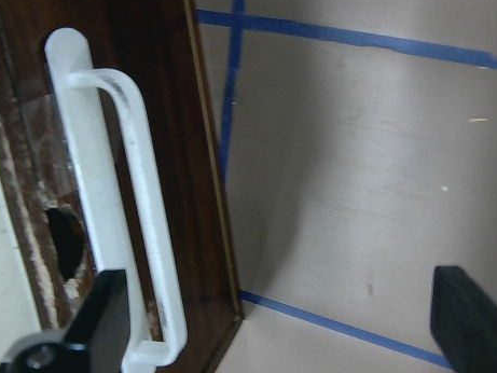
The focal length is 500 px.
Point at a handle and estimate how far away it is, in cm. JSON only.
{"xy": [77, 82], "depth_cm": 23.7}
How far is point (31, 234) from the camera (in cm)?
22.1
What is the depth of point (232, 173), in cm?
41.0
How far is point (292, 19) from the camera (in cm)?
35.6
